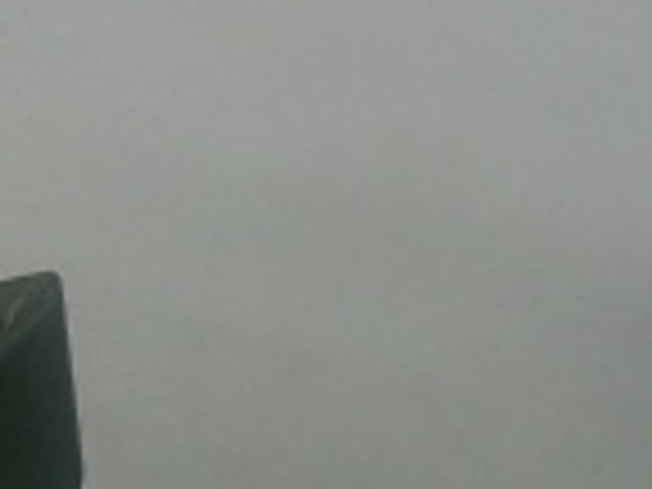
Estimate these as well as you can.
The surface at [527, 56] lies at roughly 7.5 in from the camera.
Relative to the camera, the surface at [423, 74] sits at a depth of 7.3 in.
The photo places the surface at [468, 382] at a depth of 5.7 in.
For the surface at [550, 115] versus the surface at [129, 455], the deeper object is the surface at [550, 115].
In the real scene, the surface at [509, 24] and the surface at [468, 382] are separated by 3.2 in, point to point.
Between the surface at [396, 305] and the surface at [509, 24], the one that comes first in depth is the surface at [396, 305].
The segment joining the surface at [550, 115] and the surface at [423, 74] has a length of 1.0 in.
